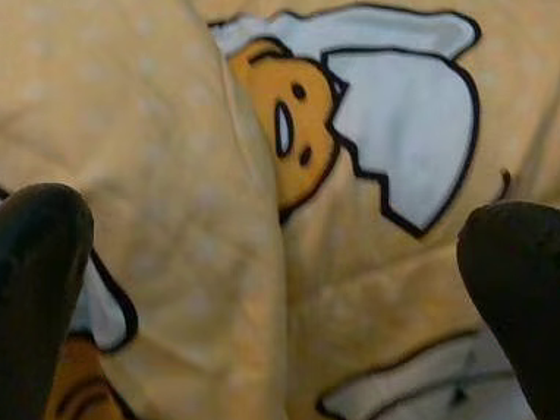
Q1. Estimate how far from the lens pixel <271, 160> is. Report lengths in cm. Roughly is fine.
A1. ~30cm

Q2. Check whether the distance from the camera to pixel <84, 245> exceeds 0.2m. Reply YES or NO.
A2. NO

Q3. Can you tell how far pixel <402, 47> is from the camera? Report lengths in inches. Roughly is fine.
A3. ~14in

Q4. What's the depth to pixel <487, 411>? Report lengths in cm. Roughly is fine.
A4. ~40cm

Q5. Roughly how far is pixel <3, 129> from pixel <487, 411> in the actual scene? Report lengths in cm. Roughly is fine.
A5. ~34cm

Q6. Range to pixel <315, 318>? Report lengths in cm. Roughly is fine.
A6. ~32cm

